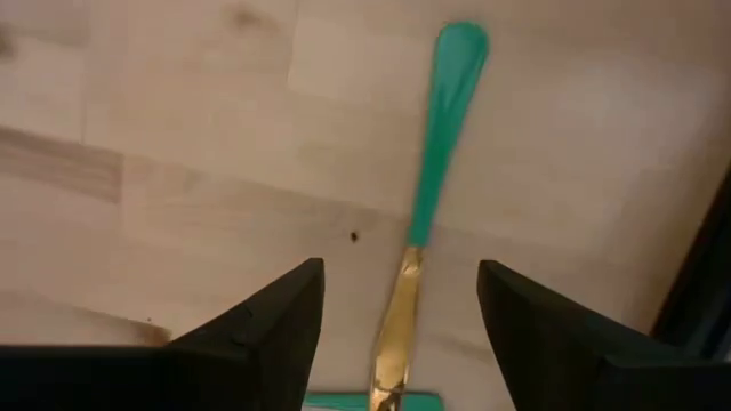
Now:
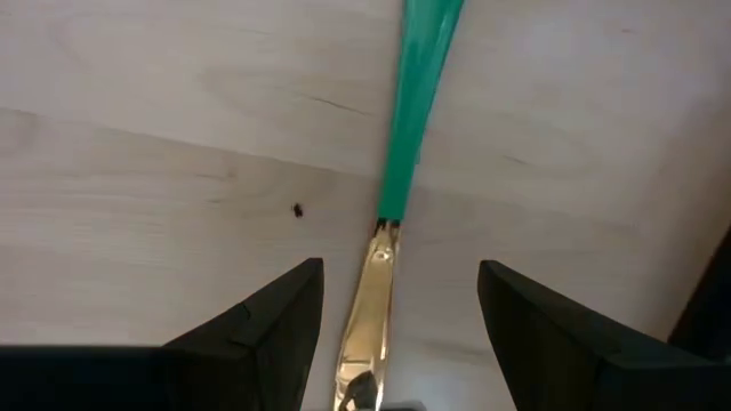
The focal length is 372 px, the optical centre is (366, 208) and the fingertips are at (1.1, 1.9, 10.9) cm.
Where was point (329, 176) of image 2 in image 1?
[376, 214]
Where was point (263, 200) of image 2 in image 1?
[331, 228]
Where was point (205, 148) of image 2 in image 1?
[296, 193]
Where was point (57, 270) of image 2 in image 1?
[196, 268]
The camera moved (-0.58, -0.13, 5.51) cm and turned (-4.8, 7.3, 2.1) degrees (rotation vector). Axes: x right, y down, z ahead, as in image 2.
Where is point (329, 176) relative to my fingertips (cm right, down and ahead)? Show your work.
Match in image 1: (376, 214)
Lens distortion: small
With the camera's turn undone = (376, 214) rotated by (4.8, -7.3, -2.1) degrees = (328, 183)
Disparity in y = 183 - 176 = 7 px, too small to triangulate
Depth ≈ 12.1 cm
Right of the camera = (x - centre x) · depth / focal length = (329 - 366) · 12.1 / 372 = -1.2 cm
Down from the camera = (y - centre y) · depth / focal length = (176 - 208) · 12.1 / 372 = -1.0 cm
From the fingertips = (right, down, depth) - fingertips = (-1.2, -1.0, 12.1) - (1.1, 1.9, 10.9) = (-2.3, -2.9, 1.2) cm
Is that point where the fingertips would close? no
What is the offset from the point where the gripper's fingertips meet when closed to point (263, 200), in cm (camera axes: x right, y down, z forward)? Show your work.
Match in image 1: (331, 228)
Lens distortion: small
With the camera's turn undone = (331, 228) rotated by (4.8, -7.3, -2.1) degrees = (283, 199)
Disparity in x = 283 - 263 = 20 px
Pixels from centre = 283 - 366 = -83 px
Depth = (focal length · move right - pixels from centre · move ahead) / disparity = (372 · (-0.58) - (-83) · 5.51) / 20 = (-215.76 - (-457.33)) / 20 = 241.57 / 20 = 12.1 cm
Right of the camera = (x - centre x) · depth / focal length = (263 - 366) · 12.1 / 372 = -3.4 cm
Down from the camera = (y - centre y) · depth / focal length = (200 - 208) · 12.1 / 372 = -0.3 cm
From the fingertips = (right, down, depth) - fingertips = (-3.4, -0.3, 12.1) - (1.1, 1.9, 10.9) = (-4.5, -2.2, 1.2) cm
Is that point where the fingertips would close? no
